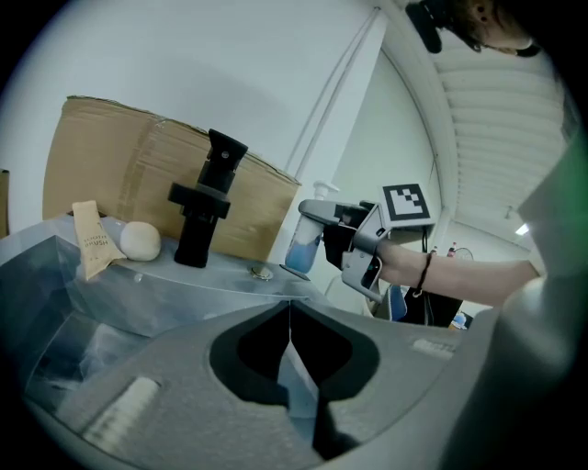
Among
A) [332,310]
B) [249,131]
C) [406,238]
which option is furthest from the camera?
[249,131]

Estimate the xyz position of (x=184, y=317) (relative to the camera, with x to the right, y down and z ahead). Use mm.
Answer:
(-148, 115, 144)

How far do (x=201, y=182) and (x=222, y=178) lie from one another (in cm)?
2.8

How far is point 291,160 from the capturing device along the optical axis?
305 mm

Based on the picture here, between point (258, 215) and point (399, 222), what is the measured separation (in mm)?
239

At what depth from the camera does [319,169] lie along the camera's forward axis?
1.065ft

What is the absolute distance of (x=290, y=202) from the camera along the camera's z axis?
0.992ft

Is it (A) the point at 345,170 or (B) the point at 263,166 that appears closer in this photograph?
(B) the point at 263,166

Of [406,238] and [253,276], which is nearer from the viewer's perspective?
[406,238]

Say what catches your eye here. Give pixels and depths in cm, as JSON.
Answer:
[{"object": "bottle", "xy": [300, 245], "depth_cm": 22.0}]

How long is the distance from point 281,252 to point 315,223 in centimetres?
15.0

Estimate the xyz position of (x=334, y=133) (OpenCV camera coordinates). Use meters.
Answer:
(0.112, -0.265, 0.313)

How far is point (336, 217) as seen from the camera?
182 millimetres

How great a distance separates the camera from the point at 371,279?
16.3cm

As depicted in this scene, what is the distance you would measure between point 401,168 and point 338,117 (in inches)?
37.03

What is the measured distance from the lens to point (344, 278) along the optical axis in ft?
0.558

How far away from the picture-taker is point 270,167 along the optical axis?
25.9 cm

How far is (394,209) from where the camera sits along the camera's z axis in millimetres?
141
